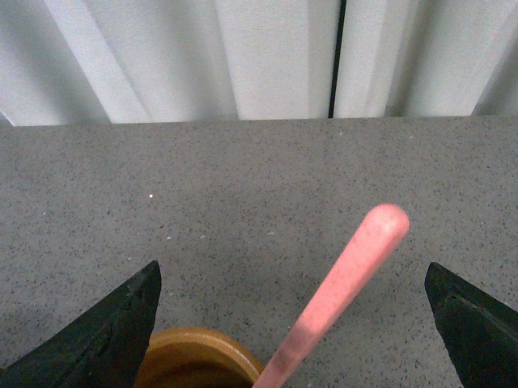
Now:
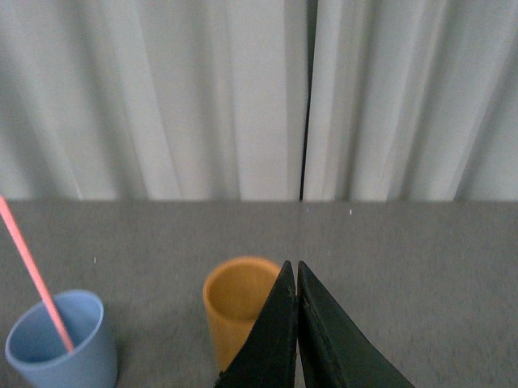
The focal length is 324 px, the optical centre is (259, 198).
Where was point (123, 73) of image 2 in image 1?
out of view
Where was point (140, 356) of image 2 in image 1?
out of view
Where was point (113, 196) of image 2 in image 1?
[58, 122]
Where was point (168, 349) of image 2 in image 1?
out of view
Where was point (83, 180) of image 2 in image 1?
[4, 99]
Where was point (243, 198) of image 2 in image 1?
[242, 117]
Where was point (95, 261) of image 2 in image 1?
[15, 231]
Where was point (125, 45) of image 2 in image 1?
out of view
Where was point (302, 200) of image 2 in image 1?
[332, 118]
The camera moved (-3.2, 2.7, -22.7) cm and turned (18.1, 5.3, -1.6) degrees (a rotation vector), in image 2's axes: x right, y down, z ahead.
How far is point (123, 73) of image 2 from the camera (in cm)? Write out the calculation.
In image 1: out of view, so can't triangulate
Depth by eye ≈ 53.1 cm
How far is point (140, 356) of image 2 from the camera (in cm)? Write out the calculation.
In image 1: out of view, so can't triangulate
Depth by eye ≈ 37.6 cm
